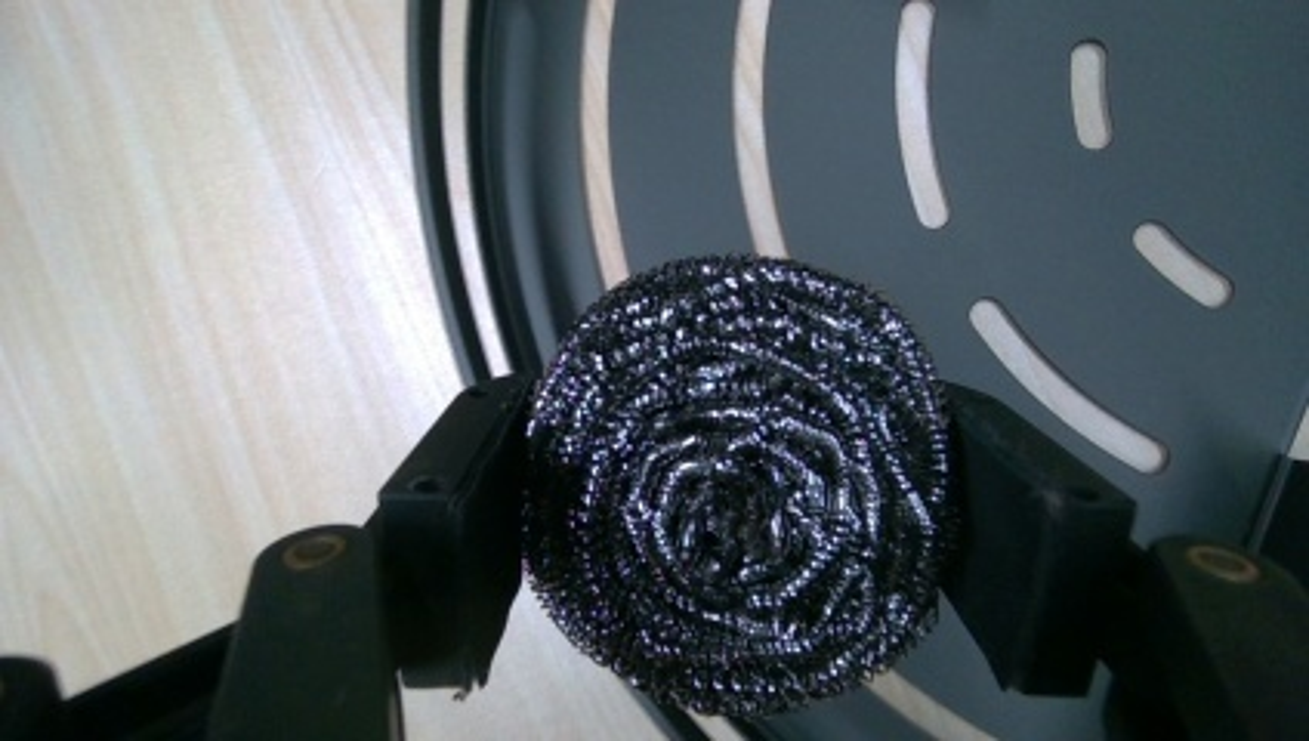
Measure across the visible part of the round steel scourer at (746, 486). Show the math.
Actual span ~ 4.4 cm
Opposite edges: (532, 486), (946, 486)
Span in pixels = 946 - 532 = 414 px
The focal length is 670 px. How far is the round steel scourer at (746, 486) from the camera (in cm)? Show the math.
Depth = focal length * actual span / span in pixels = 670 * 4.4 / 414 = 7.1 cm
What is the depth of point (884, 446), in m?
0.069
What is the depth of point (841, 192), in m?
0.166
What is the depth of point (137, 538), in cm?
19.7
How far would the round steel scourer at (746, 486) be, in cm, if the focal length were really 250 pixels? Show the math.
Depth = focal length * actual span / span in pixels = 250 * 4.4 / 414 = 2.7 cm
